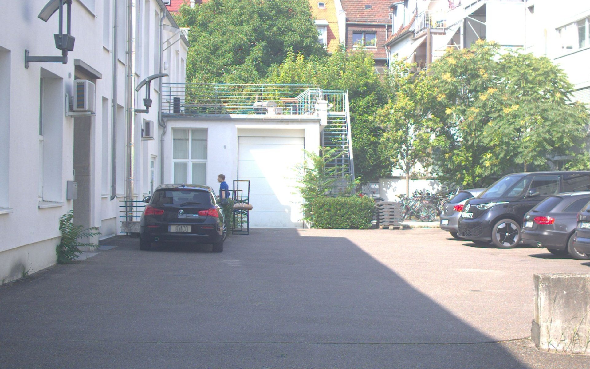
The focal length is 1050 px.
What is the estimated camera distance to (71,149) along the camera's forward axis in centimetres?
1773

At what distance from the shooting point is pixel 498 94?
141 feet

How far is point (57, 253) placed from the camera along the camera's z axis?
17.1 metres

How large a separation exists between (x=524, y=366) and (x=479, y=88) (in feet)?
120

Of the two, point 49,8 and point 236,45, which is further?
point 236,45

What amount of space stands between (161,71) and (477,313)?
79.9 feet

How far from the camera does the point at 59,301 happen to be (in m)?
12.4

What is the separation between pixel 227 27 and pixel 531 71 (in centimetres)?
2981

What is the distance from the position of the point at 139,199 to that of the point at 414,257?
9.47 meters

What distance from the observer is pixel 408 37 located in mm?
69842

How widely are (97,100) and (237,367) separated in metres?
10.5

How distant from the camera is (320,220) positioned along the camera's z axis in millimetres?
37649

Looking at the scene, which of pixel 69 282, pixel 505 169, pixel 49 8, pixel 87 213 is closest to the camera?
pixel 69 282

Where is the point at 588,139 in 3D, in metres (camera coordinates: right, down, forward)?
(11.54, -1.61, 41.20)

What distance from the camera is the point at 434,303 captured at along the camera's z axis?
13416mm

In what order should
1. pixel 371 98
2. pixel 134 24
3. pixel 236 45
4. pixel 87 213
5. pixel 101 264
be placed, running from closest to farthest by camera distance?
pixel 101 264, pixel 87 213, pixel 134 24, pixel 371 98, pixel 236 45

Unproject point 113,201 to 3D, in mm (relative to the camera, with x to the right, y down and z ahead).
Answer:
(-4413, 513, 25873)

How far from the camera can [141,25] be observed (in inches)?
1150

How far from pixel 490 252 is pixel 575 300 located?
16.8 metres

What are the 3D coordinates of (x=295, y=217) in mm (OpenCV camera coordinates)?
(75, 1349, 38583)

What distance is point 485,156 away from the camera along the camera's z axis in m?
45.6

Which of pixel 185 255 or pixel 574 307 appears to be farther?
pixel 185 255

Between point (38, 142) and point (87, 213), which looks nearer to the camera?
point (38, 142)
